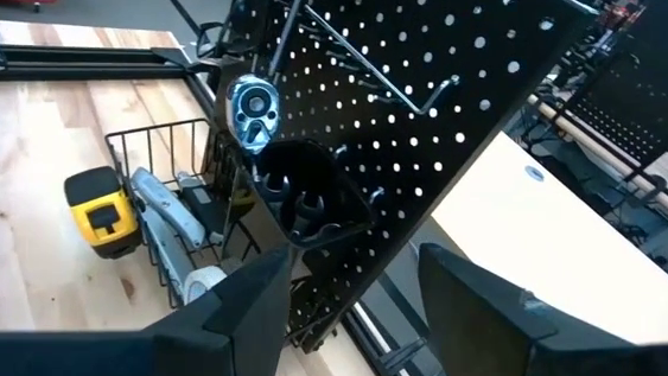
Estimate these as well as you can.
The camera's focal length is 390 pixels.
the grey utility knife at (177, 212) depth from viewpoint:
0.459 m
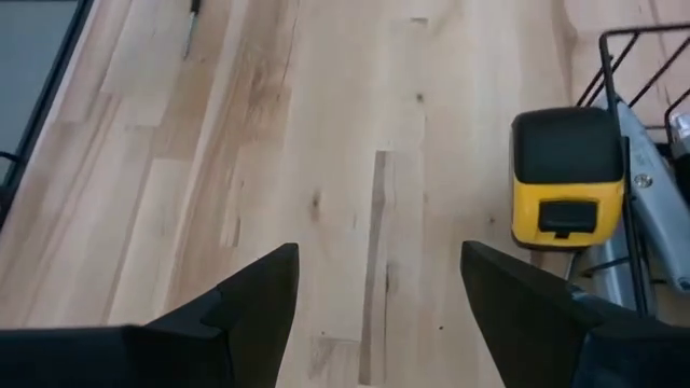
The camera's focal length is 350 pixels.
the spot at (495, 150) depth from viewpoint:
0.310 m
